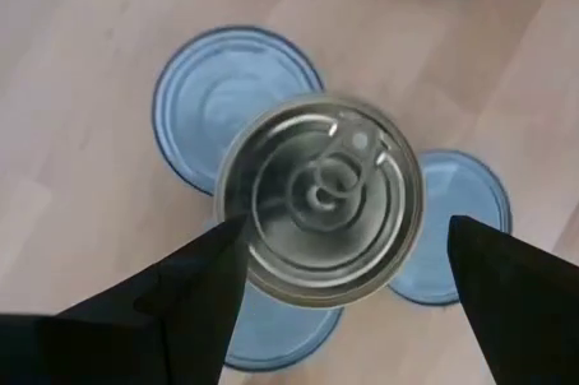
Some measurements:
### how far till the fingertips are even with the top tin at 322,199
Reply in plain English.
Along where the gripper points, the separation between its tips and the top tin at 322,199 is 5.4 centimeters.

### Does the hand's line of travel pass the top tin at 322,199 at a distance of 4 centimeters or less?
Yes

